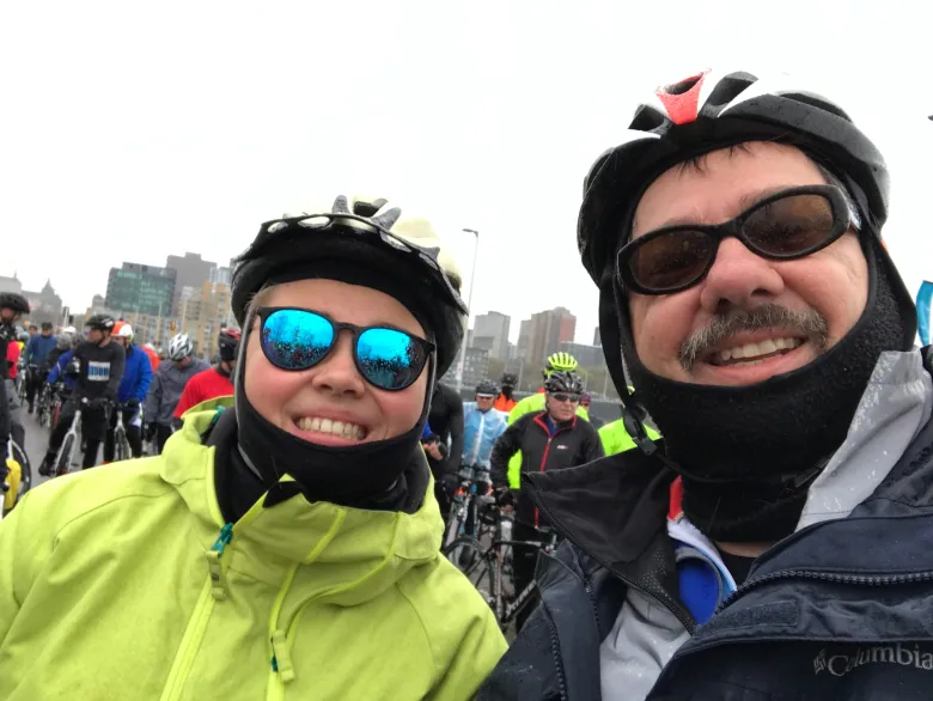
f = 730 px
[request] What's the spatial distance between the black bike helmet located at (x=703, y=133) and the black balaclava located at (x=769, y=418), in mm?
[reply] 203mm.
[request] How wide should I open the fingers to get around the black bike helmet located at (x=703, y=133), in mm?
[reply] 224mm.
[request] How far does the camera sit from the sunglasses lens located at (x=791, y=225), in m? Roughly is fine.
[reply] 0.46m.
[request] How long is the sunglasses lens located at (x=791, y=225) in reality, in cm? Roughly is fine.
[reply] 6cm.
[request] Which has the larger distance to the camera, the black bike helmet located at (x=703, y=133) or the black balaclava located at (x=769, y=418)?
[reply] The black bike helmet.
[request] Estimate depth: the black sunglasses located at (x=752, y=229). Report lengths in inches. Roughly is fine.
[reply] 18in.
